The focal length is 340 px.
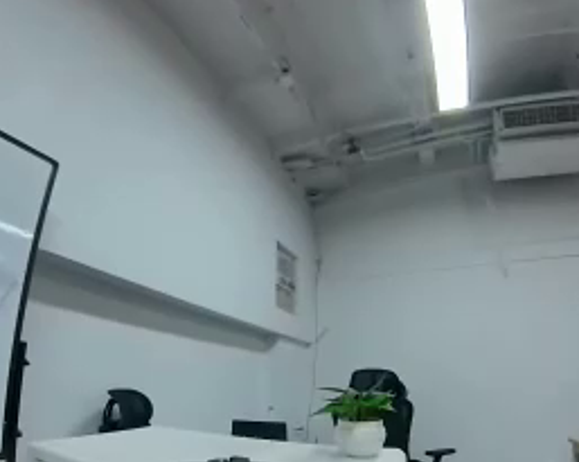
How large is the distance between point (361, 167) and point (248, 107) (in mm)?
1536

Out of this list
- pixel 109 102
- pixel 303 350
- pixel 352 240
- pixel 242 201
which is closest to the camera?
pixel 109 102

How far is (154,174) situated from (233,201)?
2.299 ft

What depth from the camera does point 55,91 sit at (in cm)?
108.6

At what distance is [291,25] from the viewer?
2.17 metres

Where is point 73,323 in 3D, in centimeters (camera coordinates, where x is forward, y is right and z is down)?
(112.3, -84.1, 34.3)

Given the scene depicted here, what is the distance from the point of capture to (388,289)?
306.5cm

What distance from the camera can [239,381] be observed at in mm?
2096

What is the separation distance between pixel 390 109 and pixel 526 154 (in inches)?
45.44

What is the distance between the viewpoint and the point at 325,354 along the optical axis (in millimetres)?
3038

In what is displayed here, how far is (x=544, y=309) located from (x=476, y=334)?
23.88 inches

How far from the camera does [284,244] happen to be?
282.1 cm

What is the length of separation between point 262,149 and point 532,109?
2.12 meters

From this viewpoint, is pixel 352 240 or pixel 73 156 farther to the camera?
pixel 352 240

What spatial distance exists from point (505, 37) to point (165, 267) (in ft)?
9.18

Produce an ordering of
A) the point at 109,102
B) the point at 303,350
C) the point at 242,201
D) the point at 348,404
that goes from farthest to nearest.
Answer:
1. the point at 303,350
2. the point at 242,201
3. the point at 109,102
4. the point at 348,404

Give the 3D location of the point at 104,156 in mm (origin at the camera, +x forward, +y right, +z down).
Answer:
(1268, -740, -326)

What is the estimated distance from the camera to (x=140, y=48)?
1.59 m

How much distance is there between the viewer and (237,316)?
196.9cm

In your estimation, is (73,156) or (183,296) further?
(183,296)

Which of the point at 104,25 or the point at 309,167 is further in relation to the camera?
the point at 309,167

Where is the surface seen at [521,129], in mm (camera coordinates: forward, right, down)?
(2403, 1755, -803)

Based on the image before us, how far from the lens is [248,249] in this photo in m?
2.25
